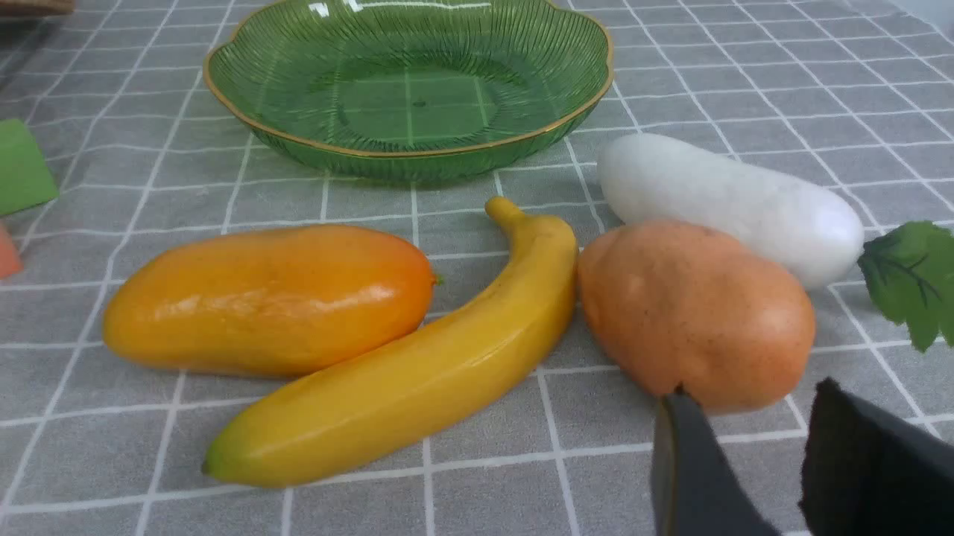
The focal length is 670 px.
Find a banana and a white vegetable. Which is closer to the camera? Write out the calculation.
Banana: at (417, 372), depth ≈ 23.6 cm
White vegetable: at (730, 201), depth ≈ 28.9 cm
Depths: 23.6 < 28.9
Answer: banana
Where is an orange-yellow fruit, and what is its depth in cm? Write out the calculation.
Pixel: (268, 298)
Opposite edges: (103, 316), (432, 291)
Size in the image = √((432 - 103)² + (316 - 291)²) = 330 px
Real size ≈ 11.9 cm
Distance from the camera = focal length × real size / size in the image = 670 × 11.9 / 330 = 24.2 cm
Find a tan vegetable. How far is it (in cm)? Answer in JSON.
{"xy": [693, 313], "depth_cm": 22.4}
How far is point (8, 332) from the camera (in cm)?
29.4
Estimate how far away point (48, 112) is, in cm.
44.2
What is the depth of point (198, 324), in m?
0.24
